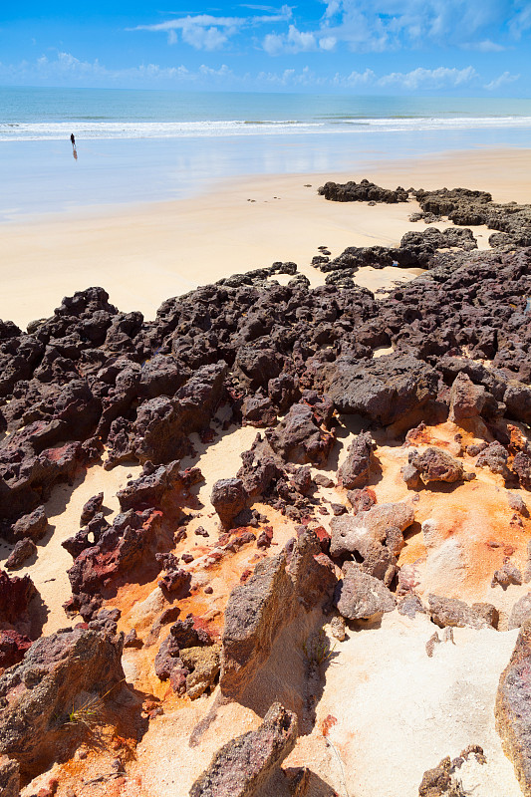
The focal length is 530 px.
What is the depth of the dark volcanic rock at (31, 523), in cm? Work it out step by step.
Edges: (37, 507), (37, 540)
True size ≈ 27.4 cm
Size in pixels = 540 − 507 = 33 px
Distance = focal length × true size / size in pixels = 530 × 27.4 / 33 = 440.1 cm
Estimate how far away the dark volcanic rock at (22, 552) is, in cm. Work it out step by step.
Edges: (5, 567), (33, 540)
True size ≈ 30.5 cm
Size in pixels = √((33 − 5)² + (567 − 540)²) = 39 px
Distance = focal length × true size / size in pixels = 530 × 30.5 / 39 = 414.5 cm
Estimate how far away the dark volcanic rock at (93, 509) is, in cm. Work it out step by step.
Edges: (102, 492), (80, 526)
True size ≈ 34.5 cm
Size in pixels = √((102 − 80)² + (526 − 492)²) = 40 px
Distance = focal length × true size / size in pixels = 530 × 34.5 / 40 = 457.1 cm
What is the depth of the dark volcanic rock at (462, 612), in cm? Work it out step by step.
Edges: (429, 609), (498, 620)
True size ≈ 41.9 cm
Size in pixels = √((498 − 429)² + (620 − 609)²) = 70 px
Distance = focal length × true size / size in pixels = 530 × 41.9 / 70 = 317.2 cm
